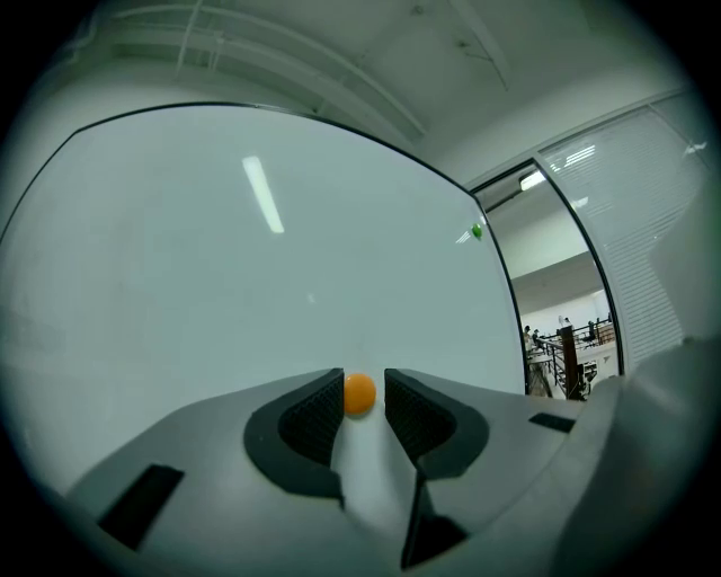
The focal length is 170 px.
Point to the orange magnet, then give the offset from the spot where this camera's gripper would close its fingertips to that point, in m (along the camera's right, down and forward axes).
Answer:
[358, 393], offset (-0.012, 0.025, 0.003)

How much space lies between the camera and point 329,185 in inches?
6.86

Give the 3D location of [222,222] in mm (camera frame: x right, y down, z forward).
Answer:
(-117, -53, 111)

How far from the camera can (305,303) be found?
12.3 centimetres

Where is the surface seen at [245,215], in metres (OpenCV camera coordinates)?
(-0.103, -0.061, 0.122)

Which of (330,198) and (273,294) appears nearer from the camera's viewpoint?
(273,294)

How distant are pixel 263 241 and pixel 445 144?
1.917 meters

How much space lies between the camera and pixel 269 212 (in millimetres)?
133

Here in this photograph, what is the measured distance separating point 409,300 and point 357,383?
0.306 feet

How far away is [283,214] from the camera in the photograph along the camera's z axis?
13.8 centimetres

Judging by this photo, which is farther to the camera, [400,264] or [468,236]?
[468,236]

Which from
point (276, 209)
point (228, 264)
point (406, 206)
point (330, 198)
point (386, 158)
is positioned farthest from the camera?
point (386, 158)

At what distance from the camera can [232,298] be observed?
101 mm

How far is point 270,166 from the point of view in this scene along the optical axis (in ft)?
0.490

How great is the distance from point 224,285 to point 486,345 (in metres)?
0.301

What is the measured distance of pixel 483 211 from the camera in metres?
0.387

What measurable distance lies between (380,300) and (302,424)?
0.373 feet

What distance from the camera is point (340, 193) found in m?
0.177
